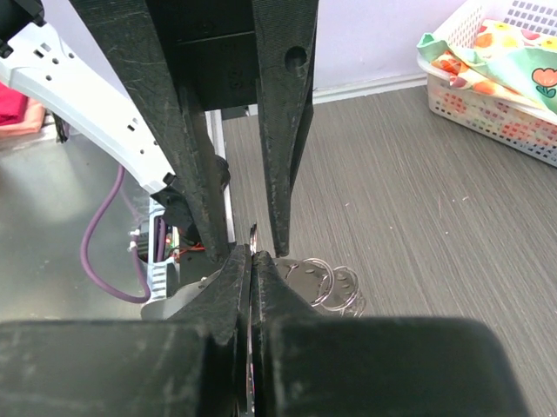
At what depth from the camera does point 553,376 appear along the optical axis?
417 millimetres

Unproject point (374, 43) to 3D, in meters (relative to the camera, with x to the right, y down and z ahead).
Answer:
(0.175, -0.303, 0.701)

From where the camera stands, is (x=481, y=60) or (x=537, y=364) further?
(x=481, y=60)

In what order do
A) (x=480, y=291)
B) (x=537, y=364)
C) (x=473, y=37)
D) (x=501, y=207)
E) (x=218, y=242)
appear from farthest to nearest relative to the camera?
(x=473, y=37) → (x=501, y=207) → (x=480, y=291) → (x=537, y=364) → (x=218, y=242)

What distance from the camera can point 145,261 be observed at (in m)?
0.527

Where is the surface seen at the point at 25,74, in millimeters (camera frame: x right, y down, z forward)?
(-235, -125, 335)

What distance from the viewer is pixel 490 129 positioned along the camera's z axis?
577 mm

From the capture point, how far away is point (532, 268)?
0.485 meters

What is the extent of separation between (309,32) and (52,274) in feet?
1.791

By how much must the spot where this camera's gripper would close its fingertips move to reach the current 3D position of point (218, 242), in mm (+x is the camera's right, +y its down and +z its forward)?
(-14, -6, 6)

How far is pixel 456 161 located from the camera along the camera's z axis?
58.5 centimetres

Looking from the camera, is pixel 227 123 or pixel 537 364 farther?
pixel 227 123

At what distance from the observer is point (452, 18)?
0.609m

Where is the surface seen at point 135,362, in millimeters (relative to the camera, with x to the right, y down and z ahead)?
(-12, 13, 32)

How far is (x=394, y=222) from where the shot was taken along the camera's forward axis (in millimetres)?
534

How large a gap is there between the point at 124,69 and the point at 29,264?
0.539 m

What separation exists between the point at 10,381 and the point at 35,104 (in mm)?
835

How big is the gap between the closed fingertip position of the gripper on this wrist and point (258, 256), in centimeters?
1.6

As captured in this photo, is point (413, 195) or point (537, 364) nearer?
point (537, 364)

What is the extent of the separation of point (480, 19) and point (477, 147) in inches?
9.42

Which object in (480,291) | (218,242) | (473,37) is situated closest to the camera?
(218,242)

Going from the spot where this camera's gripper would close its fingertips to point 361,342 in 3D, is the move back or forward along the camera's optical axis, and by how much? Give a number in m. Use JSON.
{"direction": "back", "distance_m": 0.115}

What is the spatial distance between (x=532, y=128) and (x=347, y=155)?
9.75 inches

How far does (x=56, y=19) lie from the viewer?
563 millimetres

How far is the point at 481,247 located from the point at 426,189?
0.355 ft

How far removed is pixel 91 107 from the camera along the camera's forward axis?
0.369 meters

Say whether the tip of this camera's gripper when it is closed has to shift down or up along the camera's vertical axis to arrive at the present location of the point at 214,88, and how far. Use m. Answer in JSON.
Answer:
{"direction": "up", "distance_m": 0.074}
